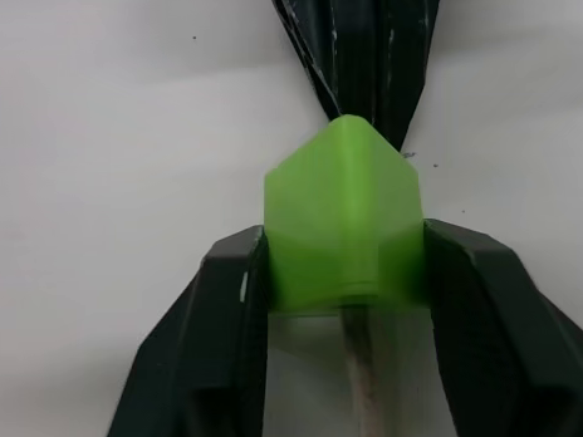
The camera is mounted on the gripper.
Operator: How wide does the hand have to open to take the lime green block at (x=341, y=216)?
Robot: around 2.9 centimetres
